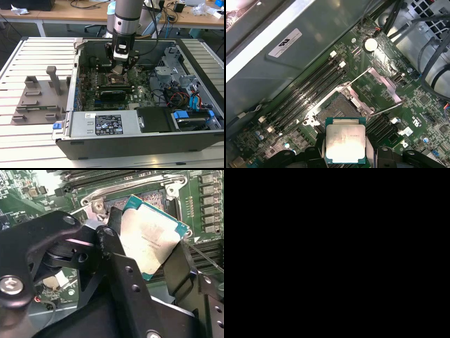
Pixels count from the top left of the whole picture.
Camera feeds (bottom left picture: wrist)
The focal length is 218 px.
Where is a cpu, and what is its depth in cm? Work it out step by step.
Pixel: (150, 244)
Edge pixels: (122, 211), (169, 255)
Size in the image = sqrt((169 - 122)^2 + (255 - 211)^2) = 64 px
Physical size: about 4.5 cm
Depth = focal length * physical size / size in the image = 218 * 4.5 / 64 = 15.3 cm
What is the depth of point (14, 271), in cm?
6.6
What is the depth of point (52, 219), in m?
0.098
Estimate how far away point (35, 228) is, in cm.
8.8
